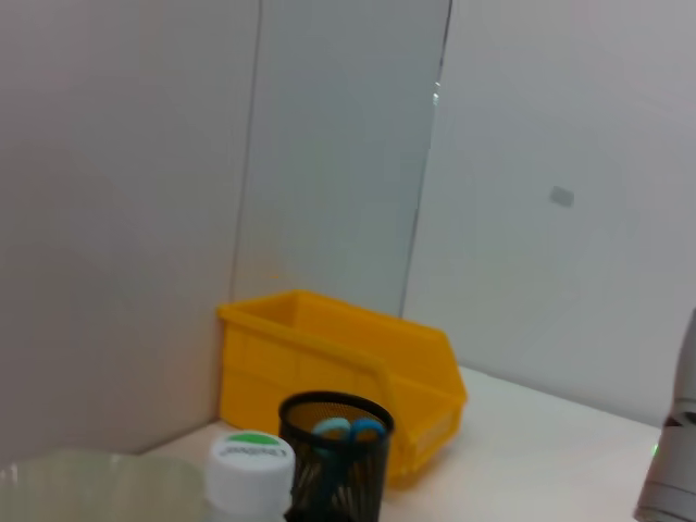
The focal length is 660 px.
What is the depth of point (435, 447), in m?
0.607
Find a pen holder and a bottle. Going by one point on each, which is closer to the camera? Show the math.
Pen holder: pixel (337, 432), depth ≈ 44.0 cm
Bottle: pixel (250, 470), depth ≈ 22.8 cm
Depths: 22.8 < 44.0
Closer: bottle
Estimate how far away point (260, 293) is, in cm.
68.9
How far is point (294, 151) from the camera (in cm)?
68.7
